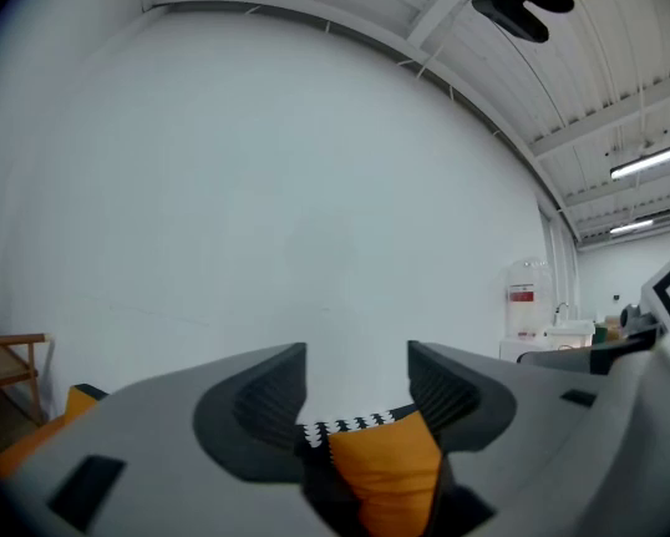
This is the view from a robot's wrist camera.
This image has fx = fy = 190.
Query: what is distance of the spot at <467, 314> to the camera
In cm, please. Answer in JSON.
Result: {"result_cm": 76.5}
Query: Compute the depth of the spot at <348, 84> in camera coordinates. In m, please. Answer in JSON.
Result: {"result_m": 0.703}
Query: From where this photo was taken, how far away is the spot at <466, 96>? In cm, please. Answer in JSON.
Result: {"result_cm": 94.0}
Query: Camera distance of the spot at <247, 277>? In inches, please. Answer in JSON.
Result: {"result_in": 19.9}
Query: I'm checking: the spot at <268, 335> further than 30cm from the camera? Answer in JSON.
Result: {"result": true}
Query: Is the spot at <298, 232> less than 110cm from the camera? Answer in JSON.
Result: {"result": true}
